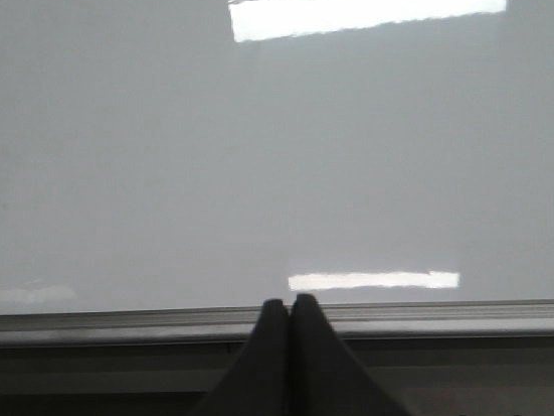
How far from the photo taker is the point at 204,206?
0.342 meters

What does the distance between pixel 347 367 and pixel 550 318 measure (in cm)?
26.1

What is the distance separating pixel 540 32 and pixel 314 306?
0.305 metres

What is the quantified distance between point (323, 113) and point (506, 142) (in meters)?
0.121

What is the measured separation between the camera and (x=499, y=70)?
1.061 feet

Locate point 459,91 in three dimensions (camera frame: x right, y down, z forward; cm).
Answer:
(12.2, -7.8, 32.6)

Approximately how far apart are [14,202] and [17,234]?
0.92 inches

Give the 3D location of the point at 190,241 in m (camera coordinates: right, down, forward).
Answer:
(-0.059, 0.023, 0.339)

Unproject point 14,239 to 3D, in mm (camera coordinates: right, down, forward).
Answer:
(-187, 22, 360)

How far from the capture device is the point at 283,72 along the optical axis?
35.0 centimetres

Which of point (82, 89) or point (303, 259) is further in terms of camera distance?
point (82, 89)

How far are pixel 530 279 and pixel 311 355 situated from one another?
0.862 feet

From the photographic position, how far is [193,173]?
348 millimetres

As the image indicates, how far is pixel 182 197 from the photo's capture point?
13.61 inches

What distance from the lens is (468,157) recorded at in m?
0.319

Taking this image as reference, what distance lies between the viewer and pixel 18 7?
0.394m

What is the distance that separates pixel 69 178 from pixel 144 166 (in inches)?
2.20

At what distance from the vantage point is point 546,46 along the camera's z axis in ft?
1.050

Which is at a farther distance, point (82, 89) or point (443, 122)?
point (82, 89)

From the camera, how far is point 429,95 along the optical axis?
0.329 m
